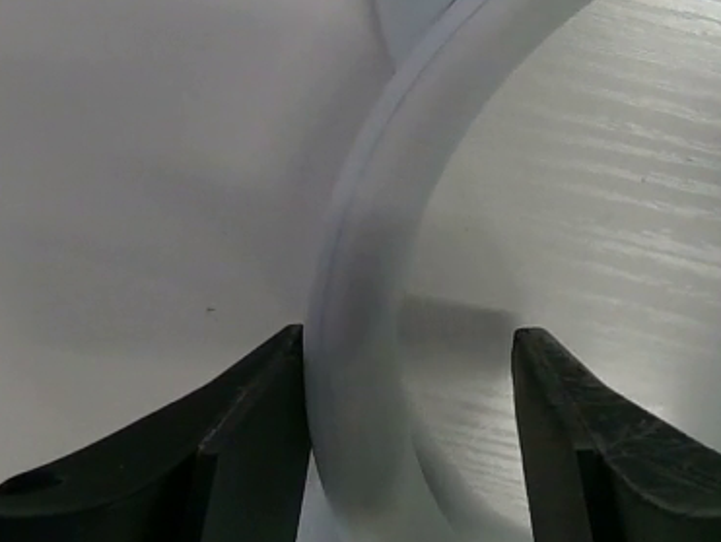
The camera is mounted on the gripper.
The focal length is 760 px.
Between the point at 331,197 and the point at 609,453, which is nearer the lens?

point at 609,453

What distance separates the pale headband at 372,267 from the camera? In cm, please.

13.6

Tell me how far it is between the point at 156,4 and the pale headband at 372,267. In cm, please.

6.1

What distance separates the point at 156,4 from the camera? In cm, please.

14.0

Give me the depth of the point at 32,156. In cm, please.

15.1

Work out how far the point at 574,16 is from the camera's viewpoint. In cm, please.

13.2

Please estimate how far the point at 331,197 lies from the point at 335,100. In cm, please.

1.8

